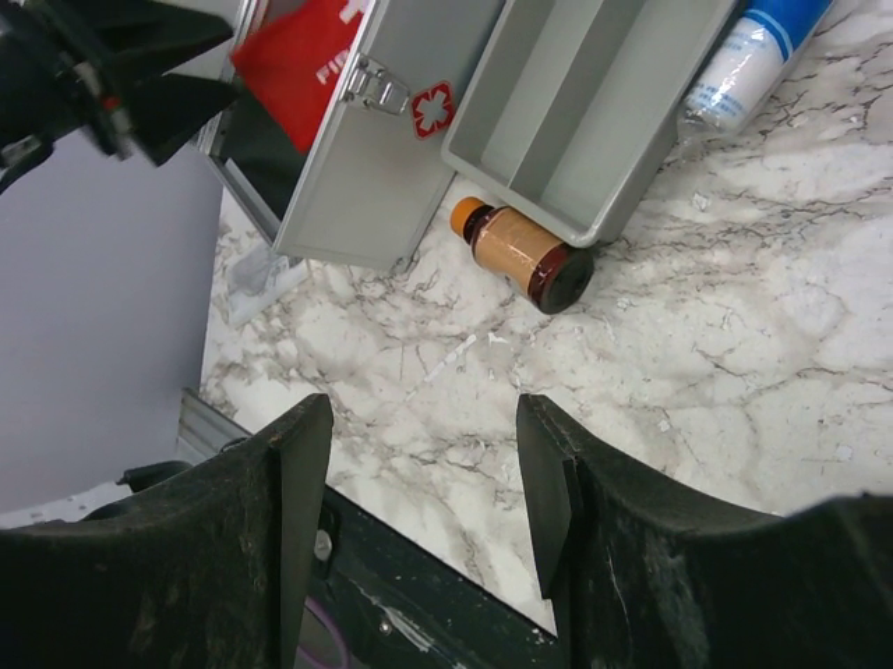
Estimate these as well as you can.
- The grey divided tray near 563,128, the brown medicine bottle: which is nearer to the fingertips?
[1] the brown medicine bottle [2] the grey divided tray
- [1] the brown medicine bottle
